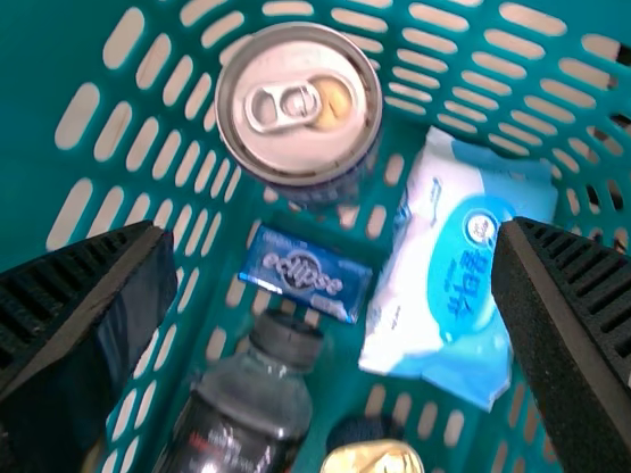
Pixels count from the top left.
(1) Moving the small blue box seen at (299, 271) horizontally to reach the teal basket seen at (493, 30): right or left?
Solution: right
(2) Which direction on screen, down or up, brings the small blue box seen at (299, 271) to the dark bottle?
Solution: down
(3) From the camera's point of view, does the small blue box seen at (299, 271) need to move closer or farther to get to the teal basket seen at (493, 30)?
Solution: closer
